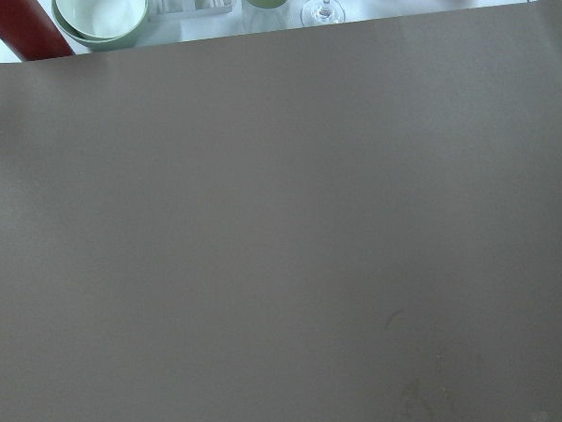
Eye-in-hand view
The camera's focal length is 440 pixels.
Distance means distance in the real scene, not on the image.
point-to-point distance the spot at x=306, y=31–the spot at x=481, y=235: 34.1 centimetres
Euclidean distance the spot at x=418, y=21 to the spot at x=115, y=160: 43.3 centimetres
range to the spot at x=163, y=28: 66.9 centimetres
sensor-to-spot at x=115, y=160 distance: 52.1 centimetres
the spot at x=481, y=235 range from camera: 51.2 centimetres
